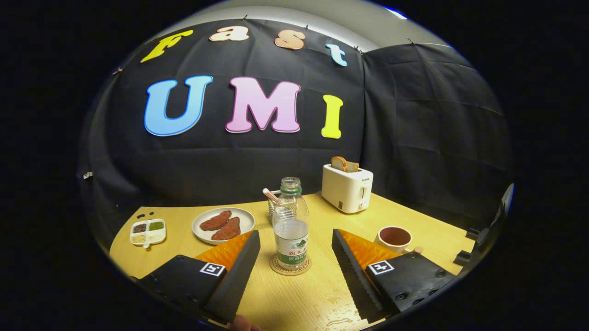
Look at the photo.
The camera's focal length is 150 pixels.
Between point (202,242) and point (375,150), the one lying at greater depth is point (375,150).
Between the round coaster at (290,272) and point (328,173), the one lying at greater depth is point (328,173).
Between point (297,260) and point (350,207), the one lying at greater depth is point (350,207).
